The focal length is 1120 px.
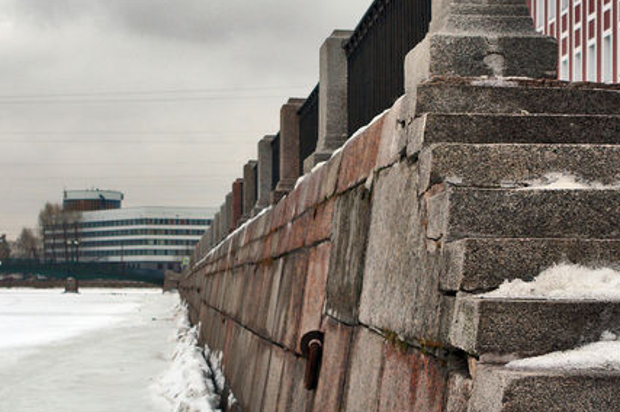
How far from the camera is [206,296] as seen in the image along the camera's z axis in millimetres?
19060

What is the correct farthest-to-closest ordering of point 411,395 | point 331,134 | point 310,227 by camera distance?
point 331,134, point 310,227, point 411,395

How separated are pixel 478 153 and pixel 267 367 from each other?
3.88m

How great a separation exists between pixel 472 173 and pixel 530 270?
1.83 ft

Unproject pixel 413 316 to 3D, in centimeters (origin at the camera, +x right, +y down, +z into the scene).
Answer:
(31, 33, 334)

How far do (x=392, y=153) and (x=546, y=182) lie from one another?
2.45ft

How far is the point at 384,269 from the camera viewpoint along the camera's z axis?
389 centimetres

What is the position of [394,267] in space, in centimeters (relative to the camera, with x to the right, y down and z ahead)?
(28, 21, 371)

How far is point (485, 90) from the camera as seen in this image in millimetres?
4003

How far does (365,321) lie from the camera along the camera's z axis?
4141 millimetres

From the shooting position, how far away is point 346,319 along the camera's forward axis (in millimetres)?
4550

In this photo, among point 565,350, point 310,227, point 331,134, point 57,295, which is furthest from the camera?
point 57,295

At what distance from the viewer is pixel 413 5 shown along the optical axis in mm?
5543

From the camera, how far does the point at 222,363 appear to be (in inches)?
460

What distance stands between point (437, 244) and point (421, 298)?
17 centimetres

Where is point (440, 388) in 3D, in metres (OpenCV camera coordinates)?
(0.35, 0.48, 2.95)

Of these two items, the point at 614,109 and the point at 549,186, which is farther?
the point at 614,109

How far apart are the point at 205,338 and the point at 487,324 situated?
14317 mm

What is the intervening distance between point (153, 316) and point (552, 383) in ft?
123

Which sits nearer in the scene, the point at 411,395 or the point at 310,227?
the point at 411,395

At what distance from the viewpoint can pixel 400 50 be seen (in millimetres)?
5906

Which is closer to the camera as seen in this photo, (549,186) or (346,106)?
(549,186)

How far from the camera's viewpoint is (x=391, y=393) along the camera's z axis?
3530 mm
